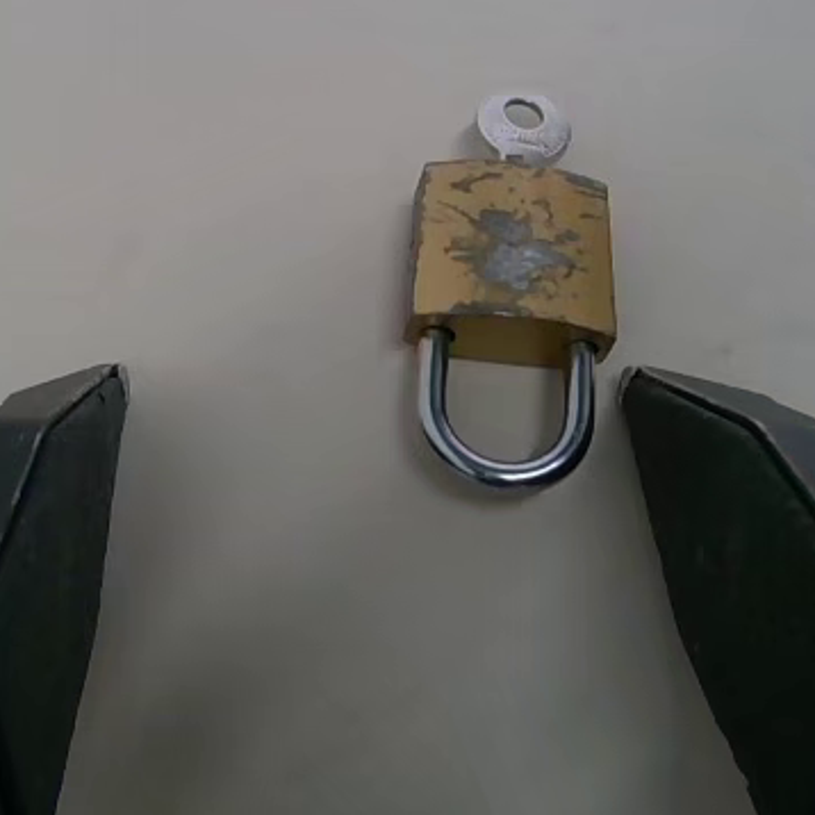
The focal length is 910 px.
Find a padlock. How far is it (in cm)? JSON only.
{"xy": [513, 231], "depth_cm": 10.2}
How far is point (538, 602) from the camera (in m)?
0.09
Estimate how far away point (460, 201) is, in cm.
10.5
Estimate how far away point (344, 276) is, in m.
0.11
